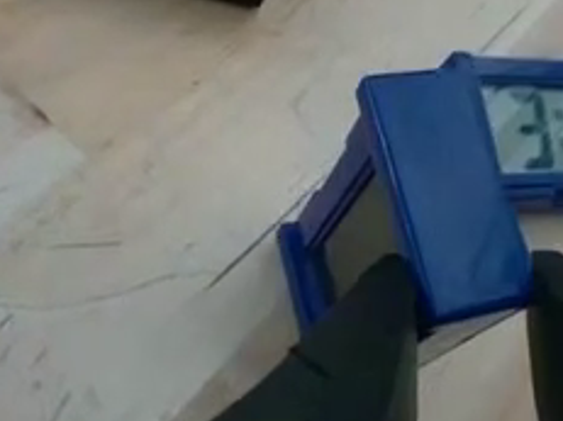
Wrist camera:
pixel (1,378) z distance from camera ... 14 cm
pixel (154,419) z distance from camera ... 15 cm
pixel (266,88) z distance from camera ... 17 cm
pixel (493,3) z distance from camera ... 20 cm
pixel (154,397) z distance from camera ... 15 cm
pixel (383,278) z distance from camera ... 9 cm
